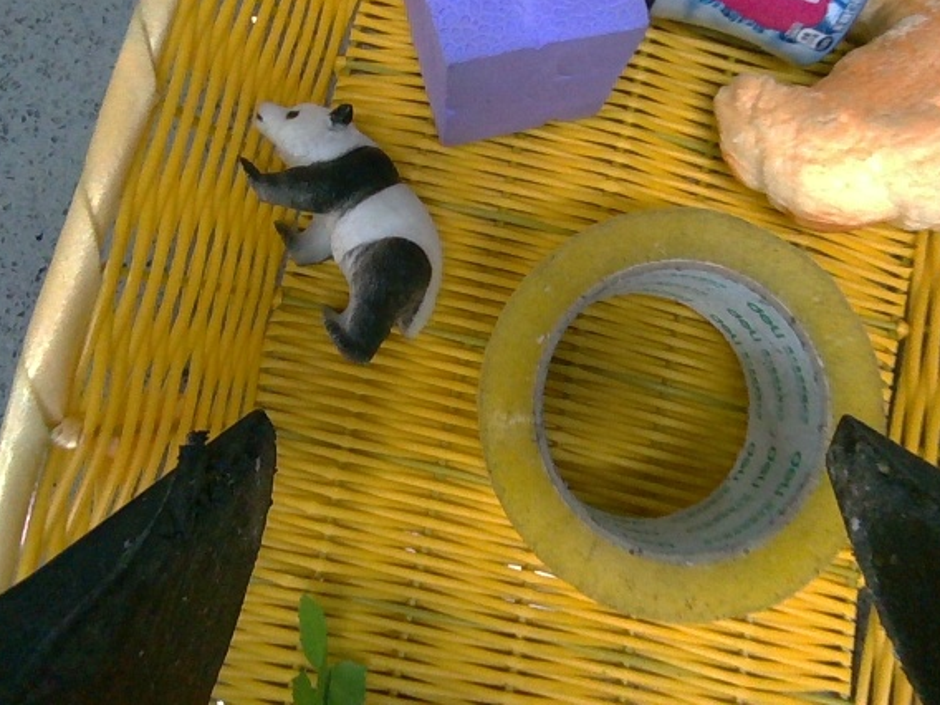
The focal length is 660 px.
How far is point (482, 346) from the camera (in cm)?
22.3
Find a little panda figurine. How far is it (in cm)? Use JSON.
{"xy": [361, 227], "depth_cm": 19.2}
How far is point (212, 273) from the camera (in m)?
0.195
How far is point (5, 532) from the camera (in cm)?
15.0
